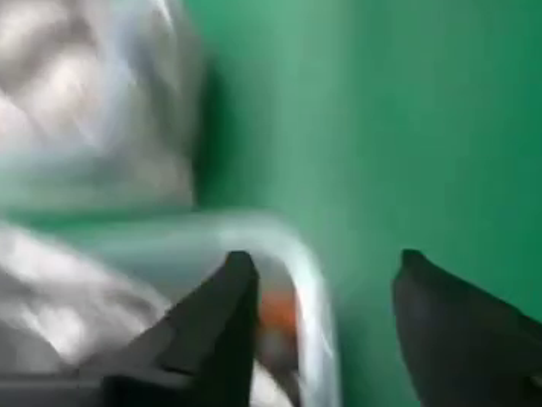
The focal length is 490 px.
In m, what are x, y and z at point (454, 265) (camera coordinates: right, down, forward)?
(0.107, 0.036, 0.287)

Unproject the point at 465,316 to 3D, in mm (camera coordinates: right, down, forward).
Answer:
(29, 17, 74)

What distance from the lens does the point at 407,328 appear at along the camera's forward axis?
96mm

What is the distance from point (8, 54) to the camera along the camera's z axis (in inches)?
11.26

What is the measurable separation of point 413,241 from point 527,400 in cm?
24.6

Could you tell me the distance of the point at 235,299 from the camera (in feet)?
0.264

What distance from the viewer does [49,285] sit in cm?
23.4

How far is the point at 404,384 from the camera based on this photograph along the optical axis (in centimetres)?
27.3

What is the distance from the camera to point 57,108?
0.273 meters

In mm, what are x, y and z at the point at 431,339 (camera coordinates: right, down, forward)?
(28, 23, 84)

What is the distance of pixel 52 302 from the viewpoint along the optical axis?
235 millimetres

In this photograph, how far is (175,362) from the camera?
61 mm

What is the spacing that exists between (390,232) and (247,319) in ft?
0.763

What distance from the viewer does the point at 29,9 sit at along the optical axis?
0.288 metres
